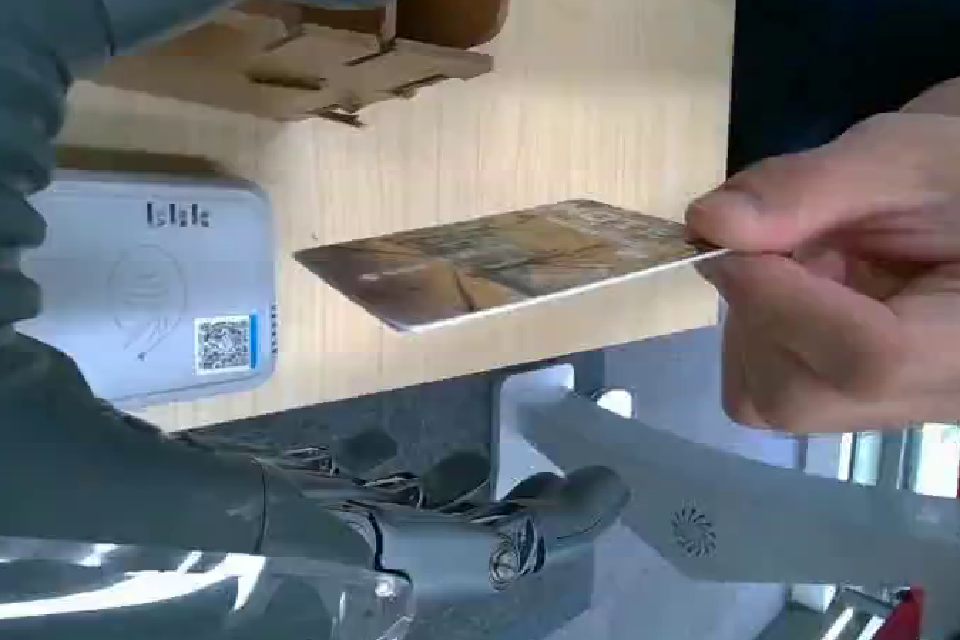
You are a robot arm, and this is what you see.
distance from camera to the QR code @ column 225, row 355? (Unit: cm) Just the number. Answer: 24.3
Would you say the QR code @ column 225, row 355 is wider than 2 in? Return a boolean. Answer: false
